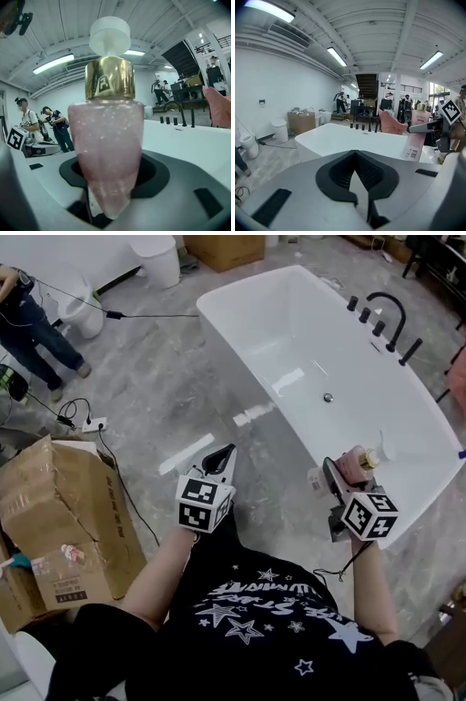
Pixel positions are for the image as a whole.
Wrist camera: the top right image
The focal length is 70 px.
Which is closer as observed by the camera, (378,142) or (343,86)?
(378,142)

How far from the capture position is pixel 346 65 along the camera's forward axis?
8.228 ft

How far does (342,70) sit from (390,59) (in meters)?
2.708

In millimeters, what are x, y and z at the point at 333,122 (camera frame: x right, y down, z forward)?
(-808, 355, 3208)

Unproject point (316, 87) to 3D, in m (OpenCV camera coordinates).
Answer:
(-1.641, -1.348, 3.031)

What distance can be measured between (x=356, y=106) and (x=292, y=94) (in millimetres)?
2739

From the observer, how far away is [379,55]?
2.042 metres

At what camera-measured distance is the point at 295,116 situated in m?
1.722

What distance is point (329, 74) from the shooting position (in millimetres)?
3442

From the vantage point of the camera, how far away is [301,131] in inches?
68.08

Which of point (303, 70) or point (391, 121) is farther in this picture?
point (303, 70)

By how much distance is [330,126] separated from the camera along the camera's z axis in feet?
4.018

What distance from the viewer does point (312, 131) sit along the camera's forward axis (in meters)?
0.952

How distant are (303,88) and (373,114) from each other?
3.613 meters

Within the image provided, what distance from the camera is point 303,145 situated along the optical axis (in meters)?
0.595

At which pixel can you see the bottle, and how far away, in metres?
[414, 135], 0.178 metres

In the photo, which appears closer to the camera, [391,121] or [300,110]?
[391,121]

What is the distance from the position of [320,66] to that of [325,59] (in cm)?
40.1
